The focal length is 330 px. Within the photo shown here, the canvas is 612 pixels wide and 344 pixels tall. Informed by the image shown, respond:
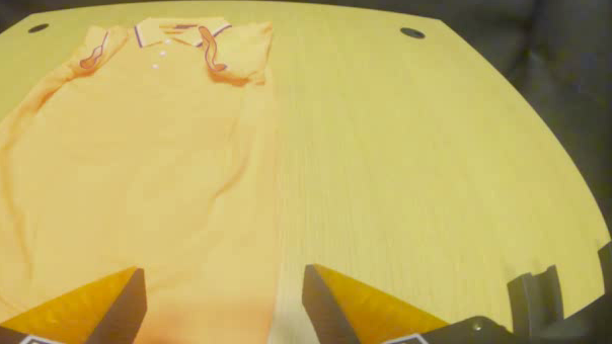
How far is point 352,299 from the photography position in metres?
0.12

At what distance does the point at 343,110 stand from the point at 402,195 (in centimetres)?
14.0

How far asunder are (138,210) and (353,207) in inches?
7.32

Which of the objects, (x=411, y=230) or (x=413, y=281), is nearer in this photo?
(x=413, y=281)

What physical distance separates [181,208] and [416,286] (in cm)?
20.9

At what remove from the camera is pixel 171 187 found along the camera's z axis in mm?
271

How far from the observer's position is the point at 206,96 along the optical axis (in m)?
0.37

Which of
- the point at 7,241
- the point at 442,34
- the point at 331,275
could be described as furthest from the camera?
the point at 442,34

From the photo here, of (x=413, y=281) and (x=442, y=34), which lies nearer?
(x=413, y=281)

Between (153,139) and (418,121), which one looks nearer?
(153,139)

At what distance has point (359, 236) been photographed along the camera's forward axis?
265 mm

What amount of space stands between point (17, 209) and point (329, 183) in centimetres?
30.1

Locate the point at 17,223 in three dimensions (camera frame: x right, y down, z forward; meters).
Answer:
(-0.254, 0.065, 0.205)

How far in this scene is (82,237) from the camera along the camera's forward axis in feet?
0.72

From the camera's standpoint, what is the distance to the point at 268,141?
0.33 m

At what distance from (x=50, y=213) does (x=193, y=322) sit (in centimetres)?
17.1

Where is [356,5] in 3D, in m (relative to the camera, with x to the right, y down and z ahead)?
(0.146, -0.448, 0.692)

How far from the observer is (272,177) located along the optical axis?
0.968ft

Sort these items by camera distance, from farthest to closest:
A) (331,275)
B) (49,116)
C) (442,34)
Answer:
(442,34), (49,116), (331,275)

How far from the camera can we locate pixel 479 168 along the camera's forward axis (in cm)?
33.4

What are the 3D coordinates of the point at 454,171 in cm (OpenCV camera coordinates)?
(16.3, 0.4, 32.7)

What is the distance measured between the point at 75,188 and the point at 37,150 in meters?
0.09

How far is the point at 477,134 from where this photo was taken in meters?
0.38
